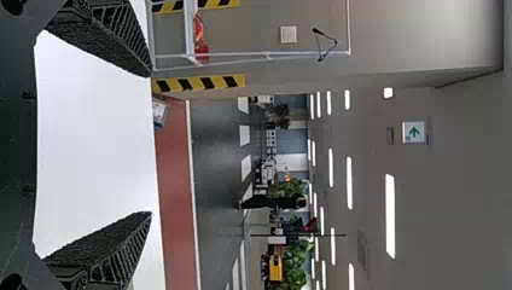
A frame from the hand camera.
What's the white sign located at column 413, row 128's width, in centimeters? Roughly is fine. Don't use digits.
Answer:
Twenty-four centimetres.
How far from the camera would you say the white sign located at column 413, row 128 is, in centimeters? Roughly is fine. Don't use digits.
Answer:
Two hundred eighty-six centimetres.
